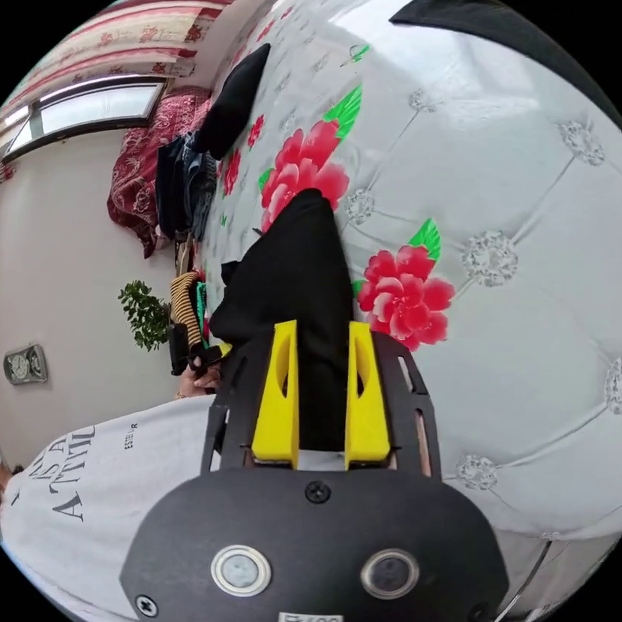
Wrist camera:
Q: Which has the larger distance to the camera, pixel x=428, y=305 or pixel x=208, y=255?
A: Pixel x=208, y=255.
Q: I'm trying to figure out if pixel x=486, y=371 or pixel x=392, y=441 is closer to the camera. Which?
A: Pixel x=392, y=441.
Q: Let me know the depth of pixel x=339, y=197. Measure in cm. A rough figure will do.
A: ~18cm.
Q: What's the depth of pixel x=329, y=146 in this frame? Measure in cm. A rough figure will do.
A: ~18cm.
Q: Let me know the depth of pixel x=146, y=307. Measure in cm. A rough figure will do.
A: ~97cm.
Q: I'm wondering how far pixel x=392, y=441 is from pixel x=329, y=146. Measure in cm. A rough figure will do.
A: ~25cm.
Q: Pixel x=428, y=305 to pixel x=146, y=307, how far? Measure in cm. A rough figure will do.
A: ~131cm.
